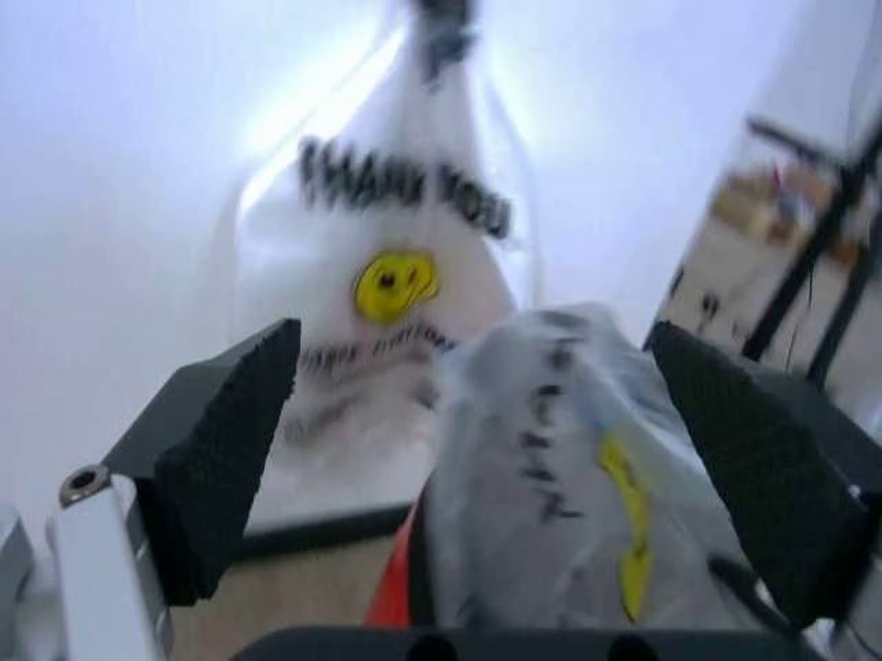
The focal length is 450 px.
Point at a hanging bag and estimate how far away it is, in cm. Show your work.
Location: (387, 289)
Endpoints: (236, 273), (533, 248)
Span in pixels = √((533 − 236)² + (273 − 248)²) = 298 px
Physical span ≈ 29.5 cm
Depth = focal length × physical span ÷ span in pixels = 450 × 29.5 ÷ 298 = 44.5 cm
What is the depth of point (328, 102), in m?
0.383
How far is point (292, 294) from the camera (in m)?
0.408
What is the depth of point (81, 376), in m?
0.410
